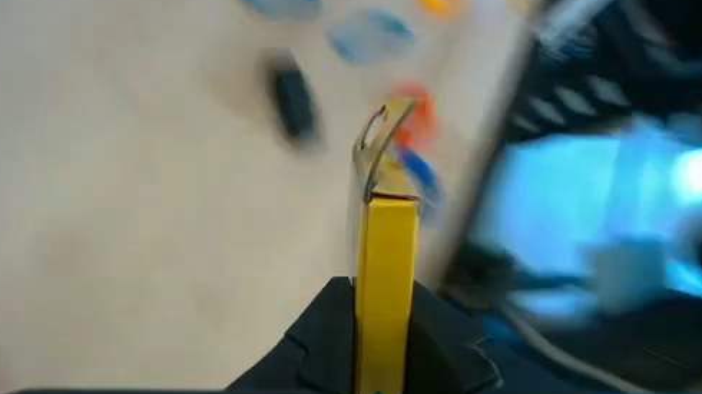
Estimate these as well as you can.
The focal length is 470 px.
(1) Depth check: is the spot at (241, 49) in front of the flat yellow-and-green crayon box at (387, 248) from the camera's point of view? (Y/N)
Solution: N.
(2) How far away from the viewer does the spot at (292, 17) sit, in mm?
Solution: 336 millimeters.
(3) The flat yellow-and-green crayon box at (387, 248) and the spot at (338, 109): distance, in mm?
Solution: 278 millimeters.
